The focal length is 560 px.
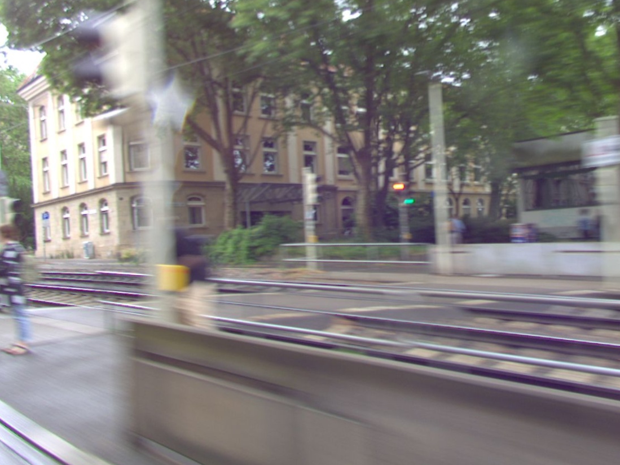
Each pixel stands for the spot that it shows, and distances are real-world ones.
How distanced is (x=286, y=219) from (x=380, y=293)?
30.3m

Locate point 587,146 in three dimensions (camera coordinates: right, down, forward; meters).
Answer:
(12.75, -3.86, 24.50)

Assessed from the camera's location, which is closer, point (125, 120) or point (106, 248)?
point (125, 120)

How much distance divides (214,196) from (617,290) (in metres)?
31.2

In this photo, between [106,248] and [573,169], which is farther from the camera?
[106,248]

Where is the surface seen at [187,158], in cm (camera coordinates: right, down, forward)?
(-823, -491, 3982)

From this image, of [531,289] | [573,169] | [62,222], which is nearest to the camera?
[531,289]

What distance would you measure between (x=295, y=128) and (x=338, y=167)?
986 inches

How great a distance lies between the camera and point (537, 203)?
2822 cm

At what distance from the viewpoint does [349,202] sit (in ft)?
158

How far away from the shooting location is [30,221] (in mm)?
54764

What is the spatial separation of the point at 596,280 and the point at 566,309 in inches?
108

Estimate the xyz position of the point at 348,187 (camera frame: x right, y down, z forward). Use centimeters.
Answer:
(344, -380, 4831)

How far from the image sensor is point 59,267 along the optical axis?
46019 millimetres

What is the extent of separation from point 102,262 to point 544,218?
94.8 ft

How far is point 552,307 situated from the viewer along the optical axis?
10.1 metres

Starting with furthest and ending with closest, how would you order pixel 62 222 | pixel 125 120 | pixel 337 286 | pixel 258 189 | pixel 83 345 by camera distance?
pixel 62 222 → pixel 258 189 → pixel 125 120 → pixel 337 286 → pixel 83 345

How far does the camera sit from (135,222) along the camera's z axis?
38.7 m

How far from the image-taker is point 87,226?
4286cm

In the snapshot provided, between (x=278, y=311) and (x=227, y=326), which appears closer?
(x=278, y=311)

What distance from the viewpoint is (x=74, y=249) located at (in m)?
44.2

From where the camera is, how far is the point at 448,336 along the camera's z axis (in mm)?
9002

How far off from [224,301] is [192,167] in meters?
27.2
